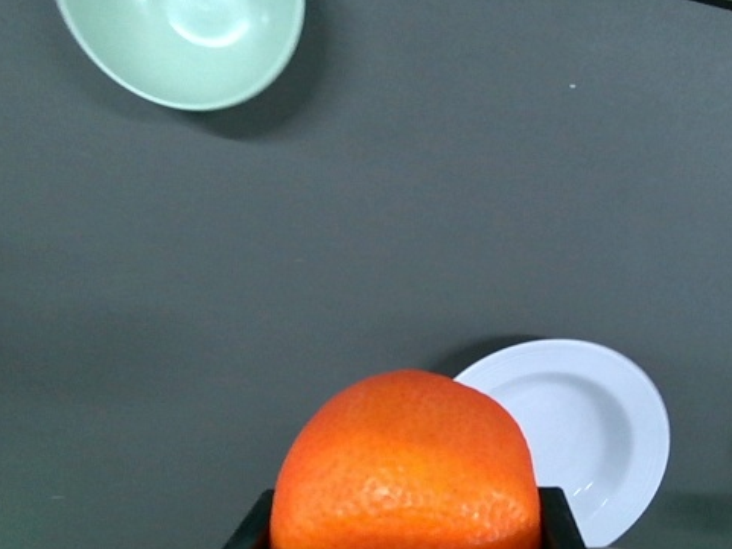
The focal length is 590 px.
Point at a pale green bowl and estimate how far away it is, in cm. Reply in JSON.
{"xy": [192, 25], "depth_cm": 38.1}
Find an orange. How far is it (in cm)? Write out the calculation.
Position in the image: (405, 507)
Opposite edges: (271, 522), (539, 522)
Apparent size = 539 - 271 = 268 px
Real size ~ 5.9 cm
Depth = focal length * real size / apparent size = 590 * 5.9 / 268 = 13.0 cm
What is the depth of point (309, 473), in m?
0.128
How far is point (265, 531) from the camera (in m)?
0.135
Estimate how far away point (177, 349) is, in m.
0.451
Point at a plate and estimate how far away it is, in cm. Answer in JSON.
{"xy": [588, 409], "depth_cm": 50.6}
